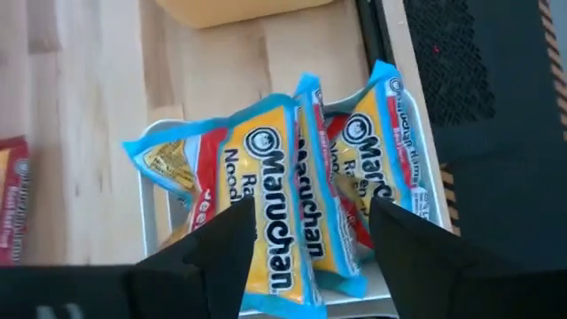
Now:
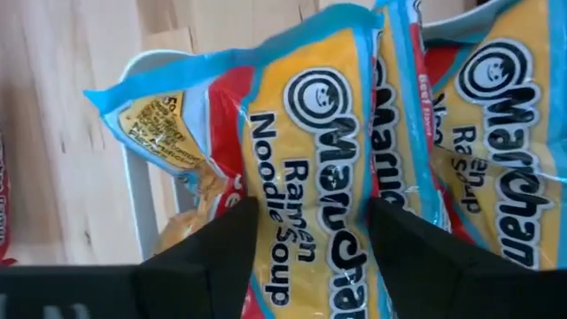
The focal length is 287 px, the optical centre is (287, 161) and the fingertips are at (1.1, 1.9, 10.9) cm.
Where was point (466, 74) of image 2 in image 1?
[345, 130]
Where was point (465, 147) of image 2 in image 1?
[351, 172]
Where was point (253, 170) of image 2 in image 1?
[224, 181]
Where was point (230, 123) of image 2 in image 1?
[211, 155]
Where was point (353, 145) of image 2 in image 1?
[282, 166]
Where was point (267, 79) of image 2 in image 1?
[235, 132]
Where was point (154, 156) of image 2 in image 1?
[165, 177]
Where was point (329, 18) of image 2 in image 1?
[269, 101]
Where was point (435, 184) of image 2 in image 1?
[332, 193]
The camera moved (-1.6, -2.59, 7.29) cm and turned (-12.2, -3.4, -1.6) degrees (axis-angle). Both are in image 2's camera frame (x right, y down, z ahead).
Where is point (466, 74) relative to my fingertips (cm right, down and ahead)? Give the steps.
Match in image 1: (345, 130)
Lens distortion: small
With the camera's turn undone = (345, 130) rotated by (12.2, 3.4, 1.6) degrees = (368, 67)
Disparity in x = 368 − 466 = -98 px
Pixels from centre = 368 − 287 = 81 px
Depth = (focal length × move right − pixels from centre × move ahead) ÷ disparity = (287 × (-1.6) − 81 × 7.29) ÷ (-98) = (-459.2 − 590.49) ÷ (-98) = -1049.69 ÷ (-98) = 10.7 cm
Right of the camera = (x − centre x) × depth ÷ focal length = (466 − 287) × 10.7 ÷ 287 = 6.7 cm
Down from the camera = (y − centre y) × depth ÷ focal length = (74 − 161) × 10.7 ÷ 287 = -3.2 cm
From the fingertips = (right, down, depth) − fingertips = (6.7, -3.2, 10.7) − (1.1, 1.9, 10.9) = (5.6, -5.1, -0.2) cm
Is that point where the fingertips would close? no
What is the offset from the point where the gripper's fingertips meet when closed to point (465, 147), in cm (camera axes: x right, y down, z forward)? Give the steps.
Match in image 1: (351, 172)
Lens distortion: small
With the camera's turn undone = (351, 172) rotated by (12.2, 3.4, 1.6) degrees = (371, 112)
Disparity in x = 371 − 465 = -94 px
Pixels from centre = 371 − 287 = 84 px
Depth = (focal length × move right − pixels from centre × move ahead) ÷ disparity = (287 × (-1.6) − 84 × 7.29) ÷ (-94) = (-459.2 − 612.36) ÷ (-94) = -1071.56 ÷ (-94) = 11.4 cm
Right of the camera = (x − centre x) × depth ÷ focal length = (465 − 287) × 11.4 ÷ 287 = 7.1 cm
Down from the camera = (y − centre y) × depth ÷ focal length = (147 − 161) × 11.4 ÷ 287 = -0.6 cm
From the fingertips = (right, down, depth) − fingertips = (7.1, -0.6, 11.4) − (1.1, 1.9, 10.9) = (6.0, -2.5, 0.5) cm
Is that point where the fingertips would close? no
